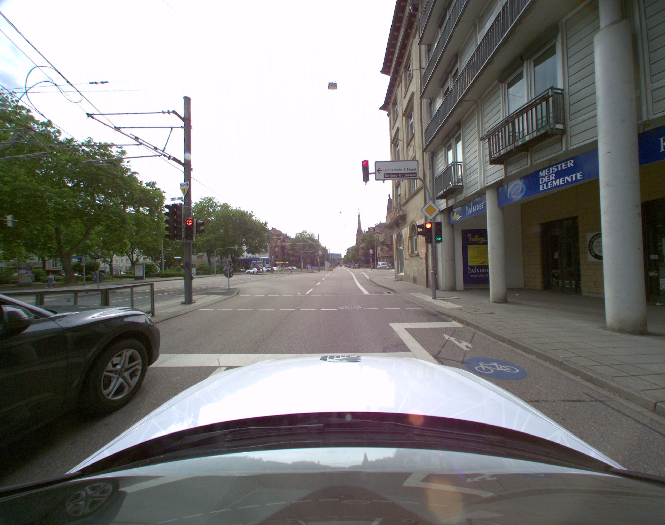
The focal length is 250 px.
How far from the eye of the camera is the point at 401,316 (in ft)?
22.2

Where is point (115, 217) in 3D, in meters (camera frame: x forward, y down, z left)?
(30.29, -5.25, 26.98)

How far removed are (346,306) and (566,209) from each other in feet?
30.9

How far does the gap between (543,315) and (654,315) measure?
7.78ft

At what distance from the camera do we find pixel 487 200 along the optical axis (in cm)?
857

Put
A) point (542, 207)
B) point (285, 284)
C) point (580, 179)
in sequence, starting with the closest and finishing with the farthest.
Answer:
point (580, 179) < point (542, 207) < point (285, 284)

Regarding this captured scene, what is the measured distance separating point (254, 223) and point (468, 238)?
2647 inches

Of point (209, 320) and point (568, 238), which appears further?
point (568, 238)

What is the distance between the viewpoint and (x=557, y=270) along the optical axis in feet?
35.3

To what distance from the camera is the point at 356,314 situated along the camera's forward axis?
7.16 m

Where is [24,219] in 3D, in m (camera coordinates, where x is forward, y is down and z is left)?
(26.43, -4.35, 33.24)

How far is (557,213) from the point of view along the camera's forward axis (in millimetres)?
10159

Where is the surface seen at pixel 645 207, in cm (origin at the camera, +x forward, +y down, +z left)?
(827, -176, -1024)

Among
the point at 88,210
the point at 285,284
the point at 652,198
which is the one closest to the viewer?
the point at 652,198

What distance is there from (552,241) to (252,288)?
52.5 ft

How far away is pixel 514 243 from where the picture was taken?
12.2 metres

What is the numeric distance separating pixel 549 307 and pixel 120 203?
4188 centimetres

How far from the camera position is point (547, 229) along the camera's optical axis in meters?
11.1

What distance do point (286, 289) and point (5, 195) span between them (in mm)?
28782

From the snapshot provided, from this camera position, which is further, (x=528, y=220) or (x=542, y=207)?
(x=528, y=220)

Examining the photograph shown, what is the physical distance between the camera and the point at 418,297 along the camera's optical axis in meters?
10.5

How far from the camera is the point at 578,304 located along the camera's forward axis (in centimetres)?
742
